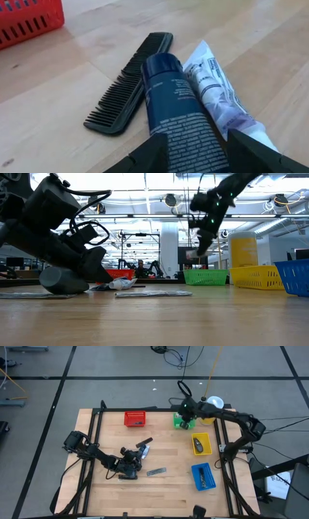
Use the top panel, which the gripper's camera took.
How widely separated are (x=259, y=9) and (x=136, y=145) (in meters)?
0.23

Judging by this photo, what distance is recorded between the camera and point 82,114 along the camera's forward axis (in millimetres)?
151

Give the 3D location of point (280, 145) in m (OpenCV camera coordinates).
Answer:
(0.077, 0.036, 0.118)

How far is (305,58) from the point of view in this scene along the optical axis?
0.18 m

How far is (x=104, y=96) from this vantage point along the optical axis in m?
0.16

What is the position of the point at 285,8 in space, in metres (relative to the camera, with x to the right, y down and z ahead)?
(0.164, -0.099, 0.252)

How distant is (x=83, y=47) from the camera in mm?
216

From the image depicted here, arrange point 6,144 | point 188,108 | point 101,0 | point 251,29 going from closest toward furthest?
point 188,108
point 6,144
point 251,29
point 101,0

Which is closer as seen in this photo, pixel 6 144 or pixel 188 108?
pixel 188 108

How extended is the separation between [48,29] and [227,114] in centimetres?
21.3

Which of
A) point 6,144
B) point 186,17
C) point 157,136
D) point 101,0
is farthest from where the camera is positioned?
point 101,0

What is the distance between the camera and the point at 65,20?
263 mm

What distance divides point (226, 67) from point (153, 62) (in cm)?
7.1

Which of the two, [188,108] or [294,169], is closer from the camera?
[294,169]

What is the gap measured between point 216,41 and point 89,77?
124mm

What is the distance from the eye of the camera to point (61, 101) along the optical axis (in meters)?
0.16

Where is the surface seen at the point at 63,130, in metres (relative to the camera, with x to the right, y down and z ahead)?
(-0.059, 0.029, 0.142)

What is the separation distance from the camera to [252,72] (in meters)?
0.17

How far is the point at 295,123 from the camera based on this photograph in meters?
0.13

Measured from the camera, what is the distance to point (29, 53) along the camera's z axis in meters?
0.21

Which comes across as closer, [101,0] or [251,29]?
[251,29]

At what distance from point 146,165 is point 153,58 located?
9.0 cm
